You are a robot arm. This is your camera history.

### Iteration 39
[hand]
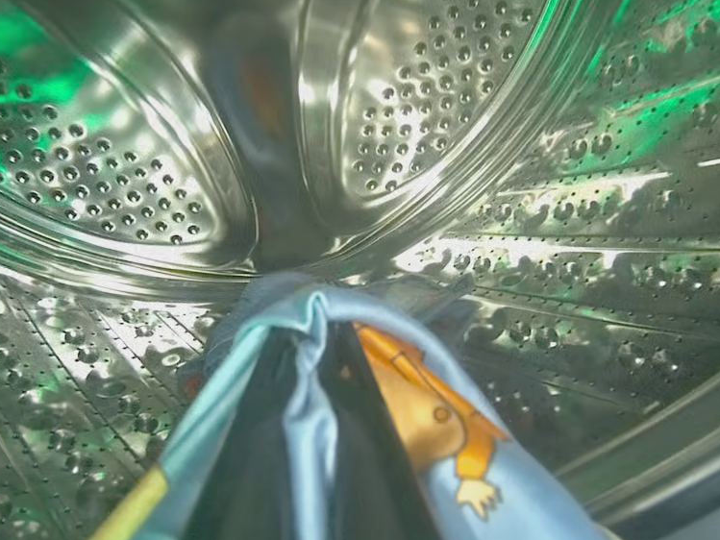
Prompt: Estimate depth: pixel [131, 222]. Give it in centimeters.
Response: 36.5


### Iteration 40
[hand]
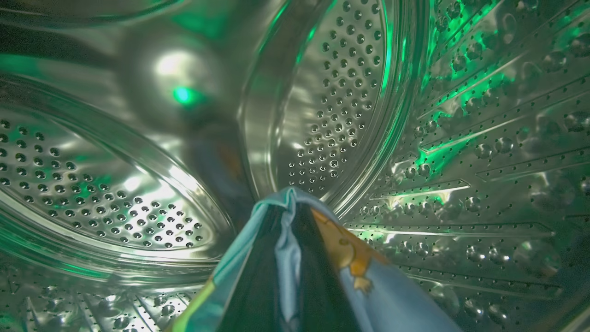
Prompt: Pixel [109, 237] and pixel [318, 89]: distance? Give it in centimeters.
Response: 31.6

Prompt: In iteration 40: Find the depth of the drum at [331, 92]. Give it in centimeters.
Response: 27.3


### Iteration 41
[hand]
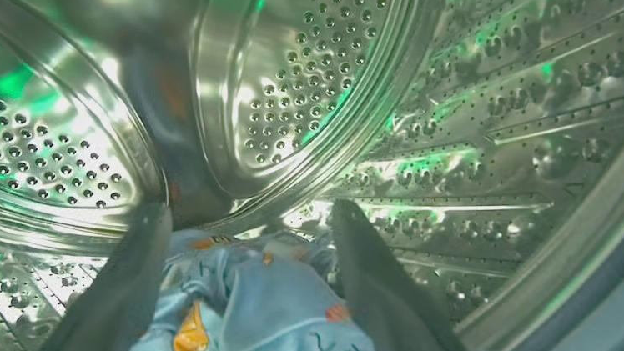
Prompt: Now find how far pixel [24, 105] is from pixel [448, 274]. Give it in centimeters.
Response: 36.4

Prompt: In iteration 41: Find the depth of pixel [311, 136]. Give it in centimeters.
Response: 43.4

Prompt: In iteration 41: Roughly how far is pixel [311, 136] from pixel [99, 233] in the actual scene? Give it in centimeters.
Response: 24.0

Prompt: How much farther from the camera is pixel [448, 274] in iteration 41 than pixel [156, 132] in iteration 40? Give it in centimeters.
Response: 8.9

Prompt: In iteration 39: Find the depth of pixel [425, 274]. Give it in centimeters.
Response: 39.1

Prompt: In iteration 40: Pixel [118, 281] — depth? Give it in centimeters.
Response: 27.1

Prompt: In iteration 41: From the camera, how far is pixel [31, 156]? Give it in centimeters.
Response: 34.8

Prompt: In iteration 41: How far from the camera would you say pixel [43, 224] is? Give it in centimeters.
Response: 37.7

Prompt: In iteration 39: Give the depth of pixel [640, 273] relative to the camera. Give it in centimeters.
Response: 28.2

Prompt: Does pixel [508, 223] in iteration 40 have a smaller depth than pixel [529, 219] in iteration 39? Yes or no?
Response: yes

